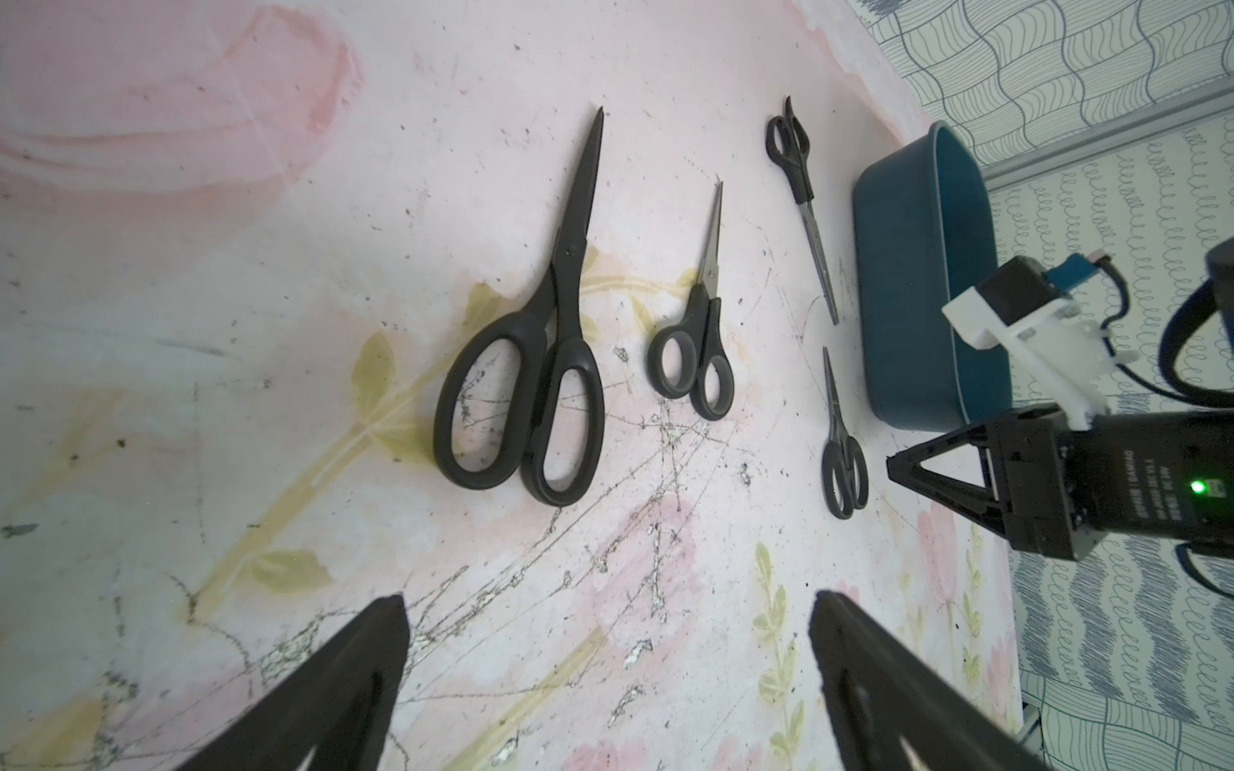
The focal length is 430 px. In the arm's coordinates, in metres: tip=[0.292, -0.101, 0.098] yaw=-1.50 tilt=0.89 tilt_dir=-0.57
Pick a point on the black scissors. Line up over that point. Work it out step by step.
Black scissors: pixel (569, 251)
Going straight down, the gripper lands at: (478, 560)
Gap right in the image ≈ 0.027 m
Gap up in the image ≈ 0.117 m
Image right, in the arm's axes = (cos(yaw), sin(yaw)) = (cos(-1.50), sin(-1.50)) = (0.071, -0.997)
Image up, in the arm's axes = (-sin(yaw), cos(yaw)) = (0.997, 0.071)
Move = gap right * image right + gap up * image up = 0.027 * (0.071, -0.997) + 0.117 * (0.997, 0.071) = (0.119, -0.019) m
Target = tip + move = (0.292, -0.101) + (0.119, -0.019) = (0.411, -0.120) m
Distance to move = sqrt(0.119^2 + (-0.019)^2) = 0.121 m
Lined up before moving (within 0.02 m)? 0.121 >= 0.02, so no
